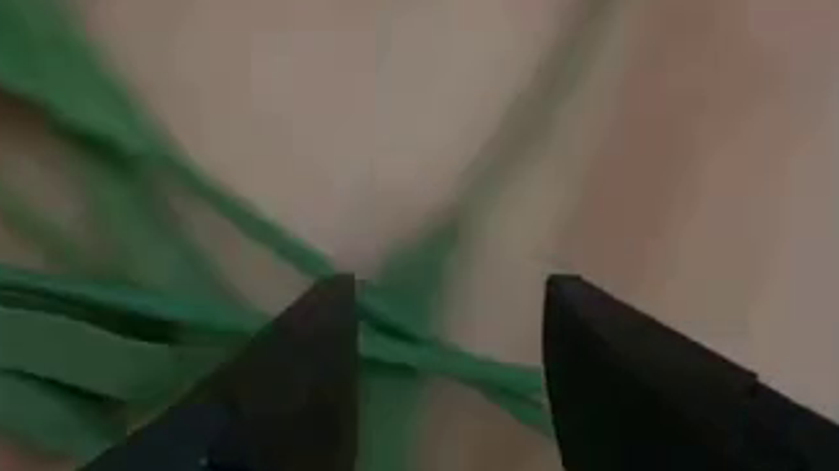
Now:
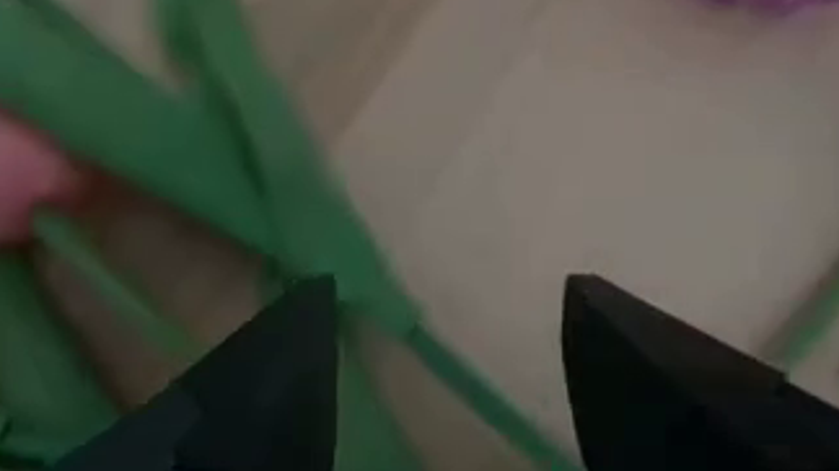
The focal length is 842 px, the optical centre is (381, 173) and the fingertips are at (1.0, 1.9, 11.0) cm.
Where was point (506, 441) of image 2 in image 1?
[271, 251]
